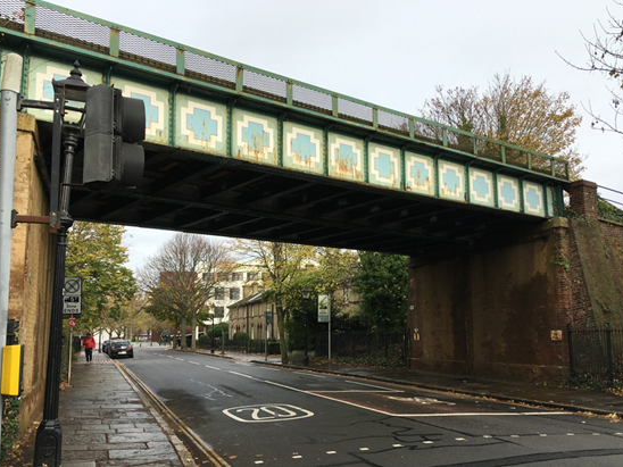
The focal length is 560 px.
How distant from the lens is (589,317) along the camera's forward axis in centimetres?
1919

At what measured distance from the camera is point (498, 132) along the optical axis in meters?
34.6

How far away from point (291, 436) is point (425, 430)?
2493 mm

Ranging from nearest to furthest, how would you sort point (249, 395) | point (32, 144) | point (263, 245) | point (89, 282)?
point (32, 144), point (249, 395), point (89, 282), point (263, 245)

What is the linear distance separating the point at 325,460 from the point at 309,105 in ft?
31.2

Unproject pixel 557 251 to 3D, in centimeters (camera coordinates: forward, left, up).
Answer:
(1961, -864, -64)

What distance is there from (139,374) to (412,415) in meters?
17.8

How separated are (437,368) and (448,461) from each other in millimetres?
17547

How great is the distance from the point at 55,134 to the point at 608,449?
888 centimetres

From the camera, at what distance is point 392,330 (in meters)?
31.9

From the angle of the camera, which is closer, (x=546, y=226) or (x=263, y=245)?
(x=546, y=226)

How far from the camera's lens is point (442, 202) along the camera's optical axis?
17727 millimetres

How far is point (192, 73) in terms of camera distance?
42.1 feet

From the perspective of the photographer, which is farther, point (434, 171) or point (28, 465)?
point (434, 171)

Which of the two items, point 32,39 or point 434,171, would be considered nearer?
point 32,39

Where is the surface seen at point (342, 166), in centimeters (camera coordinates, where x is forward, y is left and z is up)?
(1548, -87, 186)

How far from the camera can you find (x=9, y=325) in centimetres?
743

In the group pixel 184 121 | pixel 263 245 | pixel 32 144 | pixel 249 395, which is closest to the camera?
pixel 32 144

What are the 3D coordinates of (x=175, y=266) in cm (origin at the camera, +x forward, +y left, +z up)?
(6050, 1474, -358)

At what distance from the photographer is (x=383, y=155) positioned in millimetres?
16520

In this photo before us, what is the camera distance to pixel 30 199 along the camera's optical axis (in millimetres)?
9537

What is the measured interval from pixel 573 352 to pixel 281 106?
12.6m

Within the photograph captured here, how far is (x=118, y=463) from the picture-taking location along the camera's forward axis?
7.89 m
